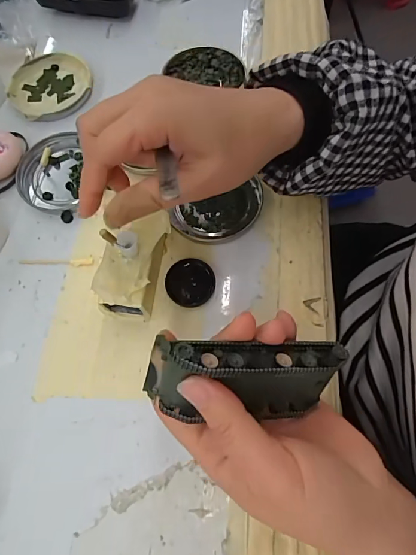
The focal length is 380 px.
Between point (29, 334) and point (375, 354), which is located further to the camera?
point (375, 354)

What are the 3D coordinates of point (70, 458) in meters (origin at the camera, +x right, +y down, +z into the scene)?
(-0.087, 0.112, 0.245)

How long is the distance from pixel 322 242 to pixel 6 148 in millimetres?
271

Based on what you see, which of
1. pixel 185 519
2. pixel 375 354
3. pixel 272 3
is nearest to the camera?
pixel 185 519

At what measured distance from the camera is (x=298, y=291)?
0.905ft

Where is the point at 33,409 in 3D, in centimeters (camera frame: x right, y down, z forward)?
(-11.7, 8.5, 25.5)

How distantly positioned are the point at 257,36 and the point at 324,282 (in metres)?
0.267

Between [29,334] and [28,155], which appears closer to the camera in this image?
[29,334]

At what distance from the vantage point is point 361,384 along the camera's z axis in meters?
0.336

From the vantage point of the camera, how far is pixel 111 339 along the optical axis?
0.880ft

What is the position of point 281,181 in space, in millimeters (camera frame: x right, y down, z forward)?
(52, -71, 265)

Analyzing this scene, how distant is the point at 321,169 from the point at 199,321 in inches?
5.16

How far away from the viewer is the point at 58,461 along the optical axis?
0.804ft

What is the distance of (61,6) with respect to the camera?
374 mm

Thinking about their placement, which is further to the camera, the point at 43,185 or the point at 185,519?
the point at 43,185

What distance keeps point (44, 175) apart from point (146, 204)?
0.519 feet

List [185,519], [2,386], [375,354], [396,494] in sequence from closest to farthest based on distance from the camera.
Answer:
1. [396,494]
2. [185,519]
3. [2,386]
4. [375,354]

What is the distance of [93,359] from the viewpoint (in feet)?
0.867

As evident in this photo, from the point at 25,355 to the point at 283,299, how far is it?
187 mm

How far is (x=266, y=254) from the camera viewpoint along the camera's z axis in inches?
11.27

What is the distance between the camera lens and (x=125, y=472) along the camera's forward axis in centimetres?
24.3

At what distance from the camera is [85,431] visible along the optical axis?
0.250 metres

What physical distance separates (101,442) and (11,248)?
0.162 m
